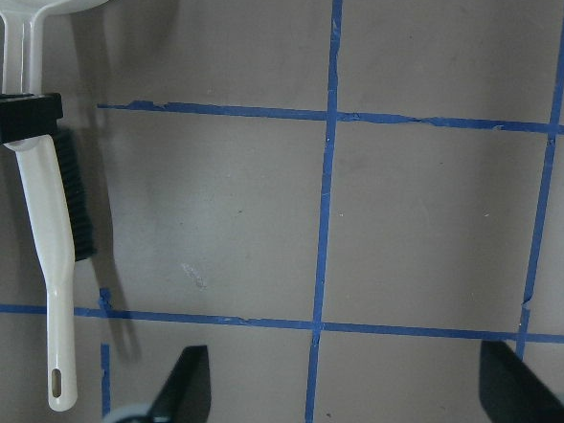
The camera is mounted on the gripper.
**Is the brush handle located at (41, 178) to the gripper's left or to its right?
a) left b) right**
a)

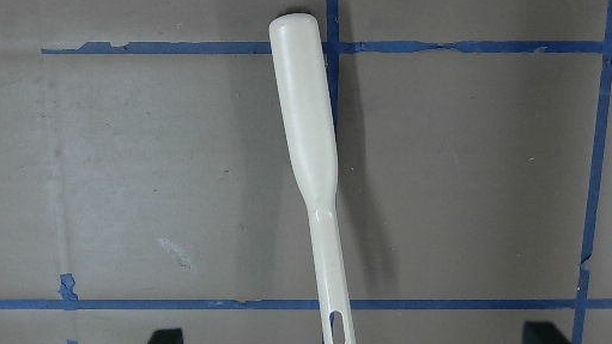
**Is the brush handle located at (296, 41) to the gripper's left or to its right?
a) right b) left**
b)

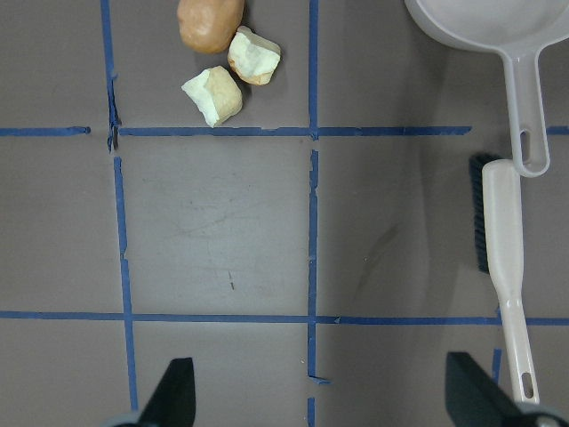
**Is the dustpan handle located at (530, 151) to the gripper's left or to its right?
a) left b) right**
b)

